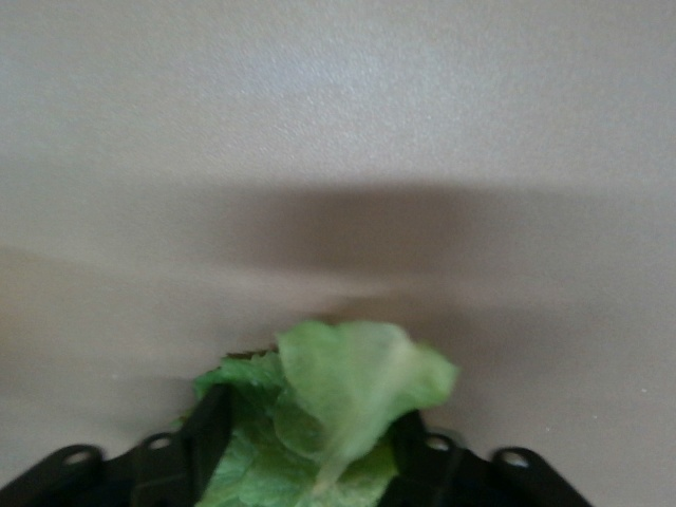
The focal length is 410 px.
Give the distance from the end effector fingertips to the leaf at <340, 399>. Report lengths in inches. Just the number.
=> 1.9
